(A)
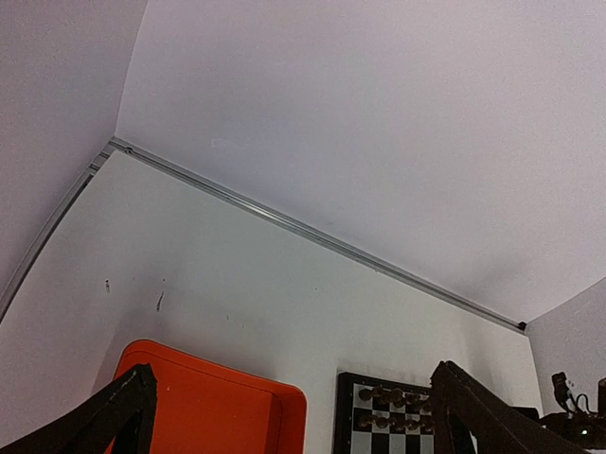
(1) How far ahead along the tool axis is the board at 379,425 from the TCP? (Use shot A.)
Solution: About 142 millimetres.
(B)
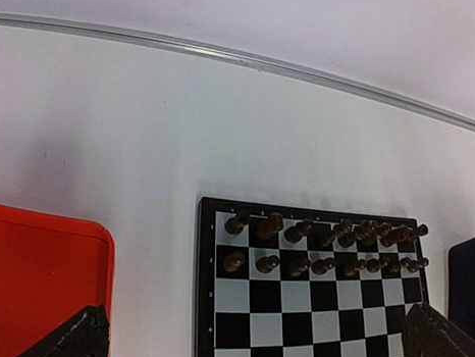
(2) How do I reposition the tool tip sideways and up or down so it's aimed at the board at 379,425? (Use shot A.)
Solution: Right 109 millimetres, down 298 millimetres.
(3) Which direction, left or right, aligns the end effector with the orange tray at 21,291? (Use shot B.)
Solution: Left.
